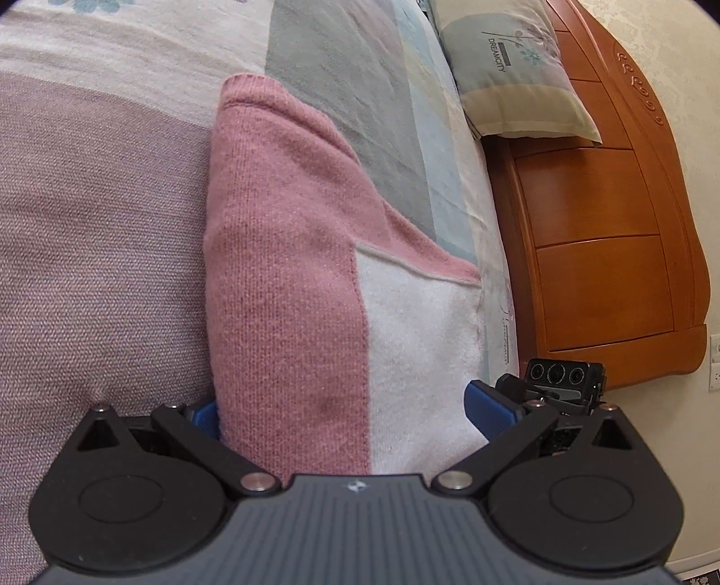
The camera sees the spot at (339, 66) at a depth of 25 centimetres.
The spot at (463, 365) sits 25 centimetres from the camera.
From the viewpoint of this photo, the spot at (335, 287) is 13 centimetres away.
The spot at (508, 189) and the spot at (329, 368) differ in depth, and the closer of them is the spot at (329, 368).
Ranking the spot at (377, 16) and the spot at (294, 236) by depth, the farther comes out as the spot at (377, 16).
